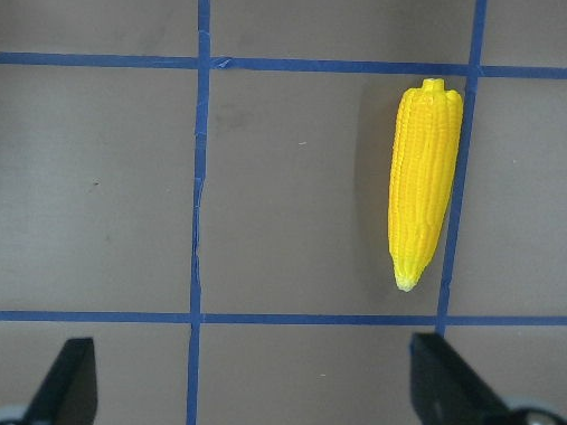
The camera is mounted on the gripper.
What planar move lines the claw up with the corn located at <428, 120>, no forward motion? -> 15.9 centimetres right and 6.3 centimetres up
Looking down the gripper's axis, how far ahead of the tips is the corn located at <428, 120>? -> Approx. 26.4 centimetres
